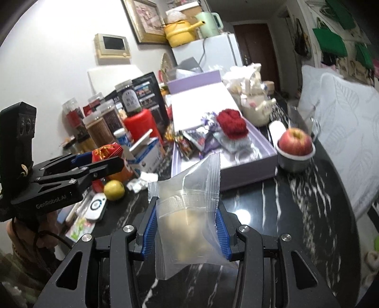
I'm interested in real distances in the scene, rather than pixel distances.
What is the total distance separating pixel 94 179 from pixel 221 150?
0.33 meters

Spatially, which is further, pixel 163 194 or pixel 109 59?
pixel 109 59

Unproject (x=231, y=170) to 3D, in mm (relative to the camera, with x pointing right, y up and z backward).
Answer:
(84, -15, -264)

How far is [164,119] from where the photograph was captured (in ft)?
1.81

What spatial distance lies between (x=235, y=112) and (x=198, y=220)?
1.065ft

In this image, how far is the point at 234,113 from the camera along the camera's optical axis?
345 mm

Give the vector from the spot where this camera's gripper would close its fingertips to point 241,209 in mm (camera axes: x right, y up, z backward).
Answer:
(99, -50, -115)

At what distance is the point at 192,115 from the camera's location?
46.8 cm

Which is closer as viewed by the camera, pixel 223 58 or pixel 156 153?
pixel 156 153

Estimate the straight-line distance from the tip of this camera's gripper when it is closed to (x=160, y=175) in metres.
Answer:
0.28

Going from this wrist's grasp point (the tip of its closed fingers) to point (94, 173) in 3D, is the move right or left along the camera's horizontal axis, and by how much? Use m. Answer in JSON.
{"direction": "left", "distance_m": 0.092}

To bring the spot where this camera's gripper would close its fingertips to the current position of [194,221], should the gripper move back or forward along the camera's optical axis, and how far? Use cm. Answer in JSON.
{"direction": "back", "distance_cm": 3.7}

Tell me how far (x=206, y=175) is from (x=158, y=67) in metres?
1.07

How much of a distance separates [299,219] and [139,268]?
292 millimetres

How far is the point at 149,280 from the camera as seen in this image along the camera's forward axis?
0.18 metres

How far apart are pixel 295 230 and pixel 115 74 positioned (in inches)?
32.63

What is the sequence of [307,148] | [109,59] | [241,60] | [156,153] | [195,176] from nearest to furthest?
1. [195,176]
2. [307,148]
3. [156,153]
4. [109,59]
5. [241,60]

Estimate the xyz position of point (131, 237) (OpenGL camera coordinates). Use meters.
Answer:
(-0.031, -0.043, -0.070)

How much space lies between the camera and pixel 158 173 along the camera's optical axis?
0.41 metres

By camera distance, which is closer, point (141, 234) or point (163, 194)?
point (141, 234)

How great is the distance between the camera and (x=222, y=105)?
0.46 metres

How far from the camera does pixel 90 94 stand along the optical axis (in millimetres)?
454

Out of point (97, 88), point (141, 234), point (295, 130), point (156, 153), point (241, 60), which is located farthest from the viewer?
point (241, 60)

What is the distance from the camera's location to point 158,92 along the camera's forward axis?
1.657 ft

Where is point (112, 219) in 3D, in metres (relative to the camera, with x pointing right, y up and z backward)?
(-0.184, -0.142, -0.308)

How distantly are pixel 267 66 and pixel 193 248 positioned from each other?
4041mm

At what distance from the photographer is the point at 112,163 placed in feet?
0.48
